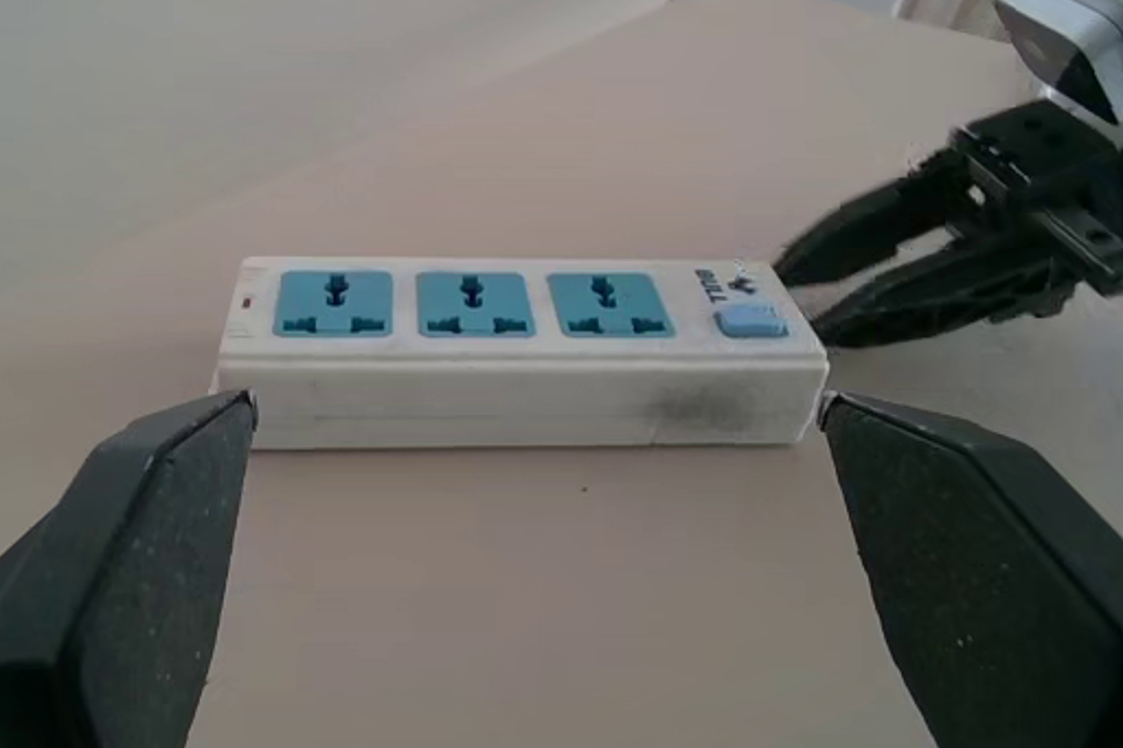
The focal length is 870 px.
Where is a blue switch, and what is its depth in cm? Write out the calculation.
Location: (749, 319)
Endpoints: (716, 320), (781, 320)
Size in the image = 781 - 716 = 65 px
Physical size ≈ 2.1 cm
Depth = focal length · physical size / size in the image = 870 · 2.1 / 65 = 28.1 cm
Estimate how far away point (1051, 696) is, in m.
0.064
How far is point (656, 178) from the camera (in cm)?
43.2
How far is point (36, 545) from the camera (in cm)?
6.6
